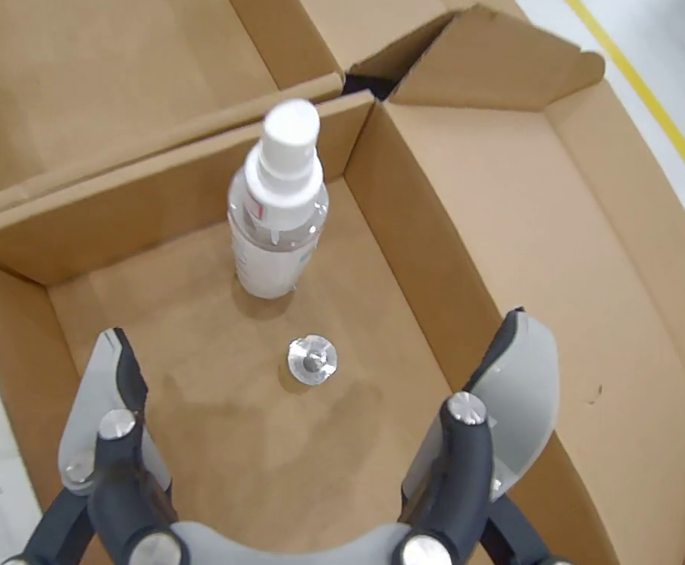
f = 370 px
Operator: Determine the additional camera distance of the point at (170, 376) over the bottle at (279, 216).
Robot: 0.074 m
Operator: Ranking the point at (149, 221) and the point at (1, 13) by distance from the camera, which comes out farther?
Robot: the point at (1, 13)
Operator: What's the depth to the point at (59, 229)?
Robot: 0.163 m
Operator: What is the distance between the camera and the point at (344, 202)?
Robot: 0.255 m
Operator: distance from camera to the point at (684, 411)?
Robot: 0.264 m
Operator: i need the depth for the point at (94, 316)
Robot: 0.199 m
